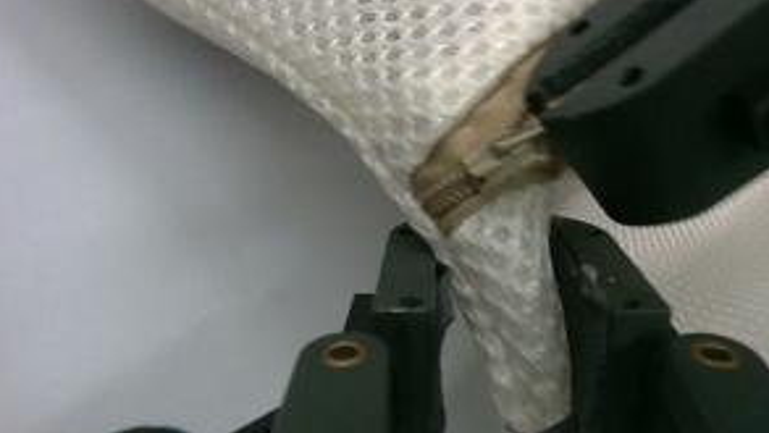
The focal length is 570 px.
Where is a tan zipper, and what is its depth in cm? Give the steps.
Location: (492, 156)
Edges: (470, 119), (531, 181)
Span in the image = √((531 − 470)² + (181 − 119)²) = 87 px
Actual span ≈ 1.2 cm
Distance from the camera = focal length × actual span / span in the image = 570 × 1.2 / 87 = 7.9 cm
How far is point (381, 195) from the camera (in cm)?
16.9
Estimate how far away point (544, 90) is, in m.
0.069
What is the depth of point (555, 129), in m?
0.070
